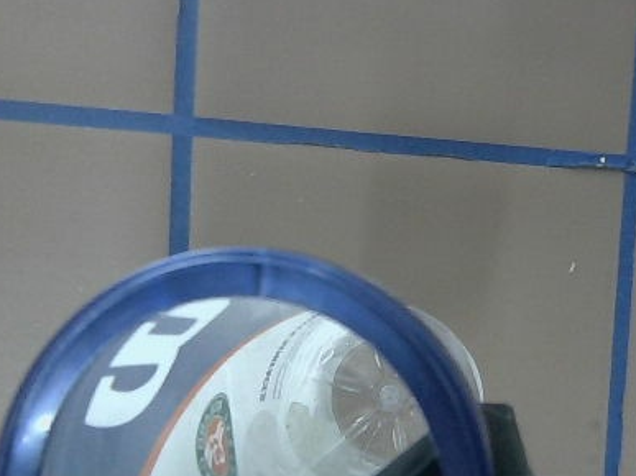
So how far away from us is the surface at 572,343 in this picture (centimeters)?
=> Along the camera's viewing axis, the surface at 572,343 is 40.8 cm out.
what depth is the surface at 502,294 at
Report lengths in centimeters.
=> The surface at 502,294 is at a depth of 40.6 cm.
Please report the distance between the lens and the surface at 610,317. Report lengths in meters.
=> The surface at 610,317 sits 0.410 m from the camera.
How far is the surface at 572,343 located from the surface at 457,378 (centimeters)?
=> The segment joining the surface at 572,343 and the surface at 457,378 has a length of 30.1 cm.
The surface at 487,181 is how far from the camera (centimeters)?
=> The distance between the lens and the surface at 487,181 is 40.5 cm.
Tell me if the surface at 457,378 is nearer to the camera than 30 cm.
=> Yep
